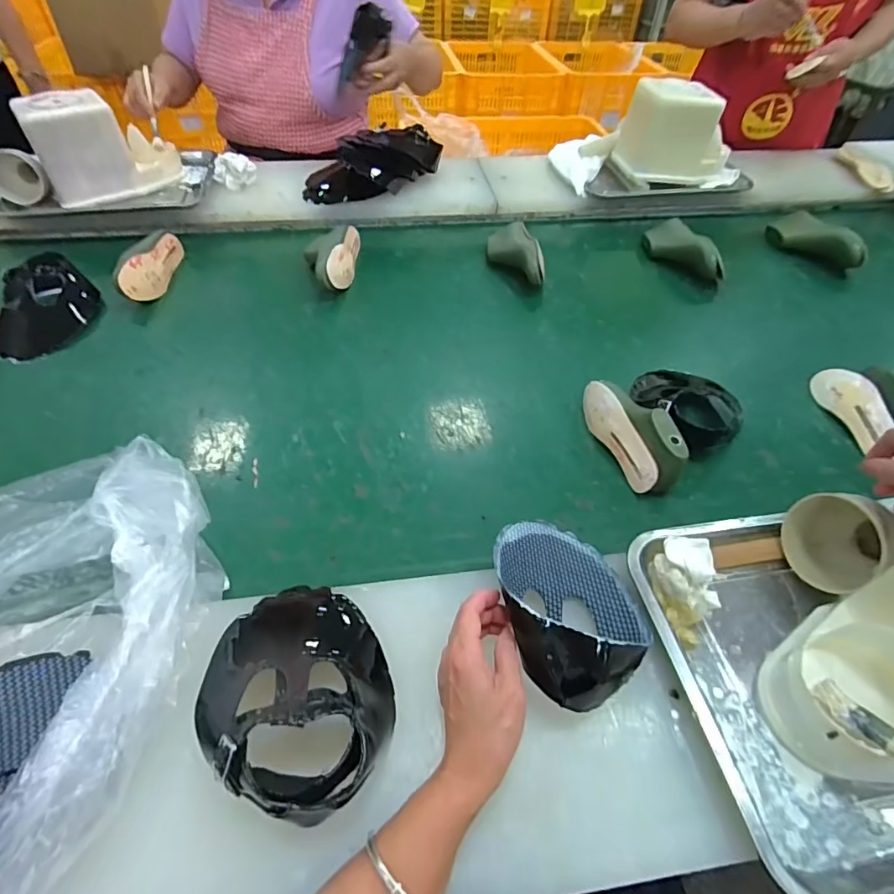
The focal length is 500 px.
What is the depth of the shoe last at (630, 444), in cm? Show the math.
Endpoints: (589, 382), (668, 490)
Actual size: about 17.3 cm
Apparent size = sqrt((668 - 589)^2 + (490 - 382)^2) = 134 px
Depth = focal length * actual size / apparent size = 500 * 17.3 / 134 = 64.6 cm
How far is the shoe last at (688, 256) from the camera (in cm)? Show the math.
Endpoints: (644, 234), (724, 268)
Actual size: about 17.2 cm
Apparent size = sqrt((724 - 644)^2 + (268 - 234)^2) = 87 px
Depth = focal length * actual size / apparent size = 500 * 17.2 / 87 = 98.9 cm
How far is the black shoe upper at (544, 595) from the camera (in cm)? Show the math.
Endpoints: (509, 524), (611, 695)
Actual size: about 17.7 cm
Apparent size = sqrt((611 - 509)^2 + (695 - 524)^2) = 199 px
Depth = focal length * actual size / apparent size = 500 * 17.7 / 199 = 44.5 cm
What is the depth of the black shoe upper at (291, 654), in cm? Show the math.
Endpoints: (301, 585), (300, 826)
Actual size: about 18.6 cm
Apparent size = sqrt((301 - 300)^2 + (826 - 585)^2) = 241 px
Depth = focal length * actual size / apparent size = 500 * 18.6 / 241 = 38.6 cm
